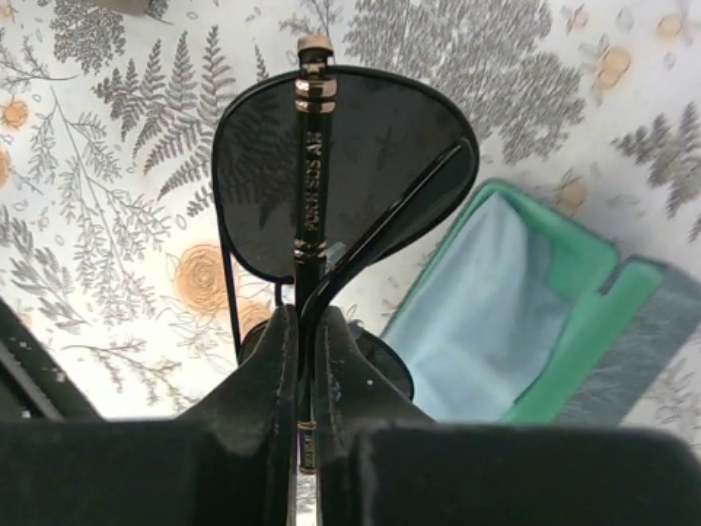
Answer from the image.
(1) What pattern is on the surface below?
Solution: It has grey ferns and leafy sprigs with orange flowers on a white background.
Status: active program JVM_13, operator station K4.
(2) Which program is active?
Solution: JVM_13
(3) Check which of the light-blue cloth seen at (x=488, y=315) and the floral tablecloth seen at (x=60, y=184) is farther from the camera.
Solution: the floral tablecloth
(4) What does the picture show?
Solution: A dark gripper holds sunglasses and a slim black stick with gold bands above a floral-patterned surface, with a green case and a light-blue cloth nearby.
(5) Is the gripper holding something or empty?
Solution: The gripper is holding sunglasses and a black stick-like object.
